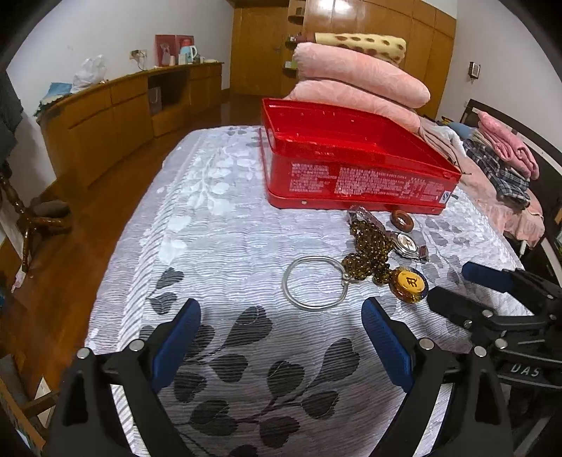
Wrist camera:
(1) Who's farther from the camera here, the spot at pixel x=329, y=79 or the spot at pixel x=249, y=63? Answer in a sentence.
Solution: The spot at pixel x=249, y=63, it's more distant.
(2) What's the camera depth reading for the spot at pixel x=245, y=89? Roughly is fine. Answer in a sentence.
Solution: It's 124 in away.
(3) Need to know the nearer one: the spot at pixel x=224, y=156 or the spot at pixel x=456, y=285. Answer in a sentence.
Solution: That's the spot at pixel x=456, y=285.
